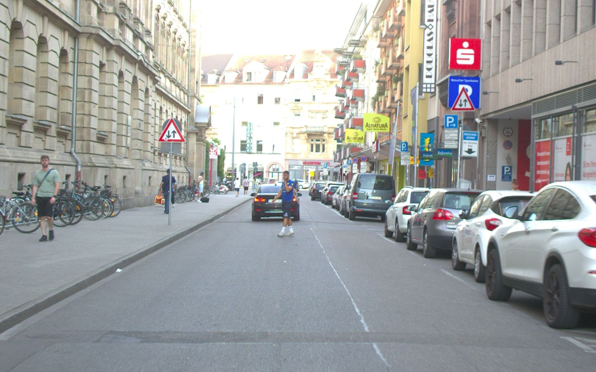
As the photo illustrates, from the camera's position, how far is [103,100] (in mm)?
40185

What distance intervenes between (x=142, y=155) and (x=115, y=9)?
948cm

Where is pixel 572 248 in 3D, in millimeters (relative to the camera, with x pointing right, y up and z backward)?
(2901, -660, -11540)

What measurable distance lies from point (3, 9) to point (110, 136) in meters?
14.1

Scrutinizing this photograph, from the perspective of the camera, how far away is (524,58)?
3690cm

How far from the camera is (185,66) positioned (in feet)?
251

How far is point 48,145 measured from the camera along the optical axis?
34500mm

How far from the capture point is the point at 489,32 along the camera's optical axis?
42.5m

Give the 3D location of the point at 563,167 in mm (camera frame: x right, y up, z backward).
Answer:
(7554, 514, -31079)

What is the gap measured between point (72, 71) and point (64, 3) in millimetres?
2942

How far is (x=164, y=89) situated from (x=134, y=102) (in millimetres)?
12233

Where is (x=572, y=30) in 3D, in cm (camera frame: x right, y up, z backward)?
(756, 426, -3013)

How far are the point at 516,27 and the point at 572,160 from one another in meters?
9.71

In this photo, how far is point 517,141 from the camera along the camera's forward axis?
4192cm

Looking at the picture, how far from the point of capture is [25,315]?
1155 centimetres

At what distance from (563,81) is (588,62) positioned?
252 centimetres

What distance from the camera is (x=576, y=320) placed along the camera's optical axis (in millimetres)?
11467

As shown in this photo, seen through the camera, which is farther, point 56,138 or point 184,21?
point 184,21

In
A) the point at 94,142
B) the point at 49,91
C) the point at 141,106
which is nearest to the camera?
the point at 49,91

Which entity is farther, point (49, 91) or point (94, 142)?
point (94, 142)

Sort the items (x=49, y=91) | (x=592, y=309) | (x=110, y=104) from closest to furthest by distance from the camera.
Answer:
(x=592, y=309) → (x=49, y=91) → (x=110, y=104)

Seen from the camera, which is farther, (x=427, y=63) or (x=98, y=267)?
(x=427, y=63)

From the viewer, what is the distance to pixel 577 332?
1156 centimetres
